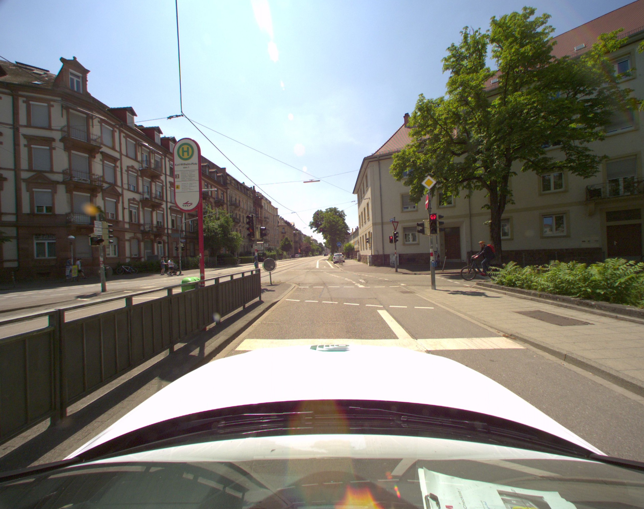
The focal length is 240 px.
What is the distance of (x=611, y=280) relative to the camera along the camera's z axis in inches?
210

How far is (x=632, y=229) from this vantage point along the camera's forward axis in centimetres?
1465

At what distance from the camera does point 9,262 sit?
1948 cm

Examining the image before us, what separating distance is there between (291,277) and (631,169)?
2180 cm

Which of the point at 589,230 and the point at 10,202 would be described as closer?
the point at 589,230

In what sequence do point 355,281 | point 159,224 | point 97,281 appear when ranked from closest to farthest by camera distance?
point 355,281
point 97,281
point 159,224

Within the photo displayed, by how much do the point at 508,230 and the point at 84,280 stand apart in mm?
34157

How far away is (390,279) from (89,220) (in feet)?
89.9

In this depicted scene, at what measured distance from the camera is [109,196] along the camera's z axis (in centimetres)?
2400

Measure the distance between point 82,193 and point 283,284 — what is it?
23489mm

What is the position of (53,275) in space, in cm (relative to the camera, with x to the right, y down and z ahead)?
(-2310, 189, 2038)

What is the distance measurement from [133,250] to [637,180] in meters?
41.8

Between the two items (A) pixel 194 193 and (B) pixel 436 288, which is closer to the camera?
(A) pixel 194 193

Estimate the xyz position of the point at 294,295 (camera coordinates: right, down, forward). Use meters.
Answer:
(-1.20, 1.58, 9.15)

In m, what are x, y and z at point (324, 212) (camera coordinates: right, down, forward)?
(-0.60, -10.59, 63.33)

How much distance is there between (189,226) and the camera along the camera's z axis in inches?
1497

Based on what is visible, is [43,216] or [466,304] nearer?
[466,304]

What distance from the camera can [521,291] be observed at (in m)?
7.34

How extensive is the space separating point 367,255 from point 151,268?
77.3ft

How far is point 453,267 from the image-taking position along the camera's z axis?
17.6 meters

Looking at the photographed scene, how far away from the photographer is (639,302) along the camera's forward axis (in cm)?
472

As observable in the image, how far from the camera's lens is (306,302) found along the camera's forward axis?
302 inches

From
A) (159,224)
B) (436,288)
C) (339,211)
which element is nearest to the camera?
(436,288)
